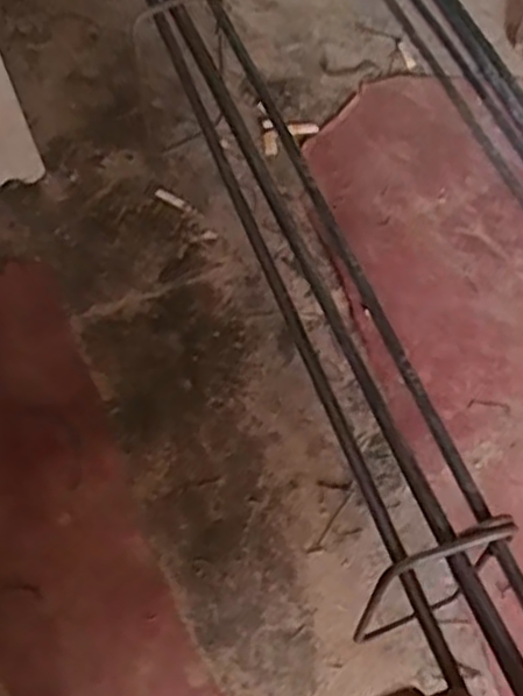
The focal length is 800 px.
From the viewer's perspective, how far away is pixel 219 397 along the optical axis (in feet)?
2.074

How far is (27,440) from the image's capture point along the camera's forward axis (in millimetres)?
611

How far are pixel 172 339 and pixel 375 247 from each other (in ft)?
0.635

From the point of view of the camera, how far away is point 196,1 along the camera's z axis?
54.3 cm

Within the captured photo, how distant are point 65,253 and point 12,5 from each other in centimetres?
31.1

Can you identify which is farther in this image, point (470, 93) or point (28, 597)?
point (470, 93)

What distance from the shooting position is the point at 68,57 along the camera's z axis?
0.838 meters

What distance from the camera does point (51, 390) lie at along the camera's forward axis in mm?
635

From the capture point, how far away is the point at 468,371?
24.83 inches

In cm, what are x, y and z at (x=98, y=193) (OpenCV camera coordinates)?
(-14.9, -14.1, 74.6)

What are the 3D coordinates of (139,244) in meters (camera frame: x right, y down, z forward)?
(-0.107, -0.090, 0.712)

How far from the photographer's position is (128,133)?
0.788 meters

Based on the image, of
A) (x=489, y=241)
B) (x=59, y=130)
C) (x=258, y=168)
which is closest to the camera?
(x=258, y=168)

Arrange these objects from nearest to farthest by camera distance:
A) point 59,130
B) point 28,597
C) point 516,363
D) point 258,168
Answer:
point 258,168, point 28,597, point 516,363, point 59,130

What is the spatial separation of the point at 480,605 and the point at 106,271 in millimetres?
451

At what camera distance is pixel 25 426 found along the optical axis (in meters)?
0.618

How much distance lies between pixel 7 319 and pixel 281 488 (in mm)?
269

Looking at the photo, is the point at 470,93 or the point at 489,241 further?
the point at 470,93

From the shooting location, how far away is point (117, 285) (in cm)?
69.1

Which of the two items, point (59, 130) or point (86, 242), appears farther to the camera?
point (59, 130)

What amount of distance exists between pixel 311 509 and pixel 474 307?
8.66 inches

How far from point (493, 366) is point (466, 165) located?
0.703 ft

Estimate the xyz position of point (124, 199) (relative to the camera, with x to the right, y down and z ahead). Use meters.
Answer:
(-0.125, -0.135, 0.744)
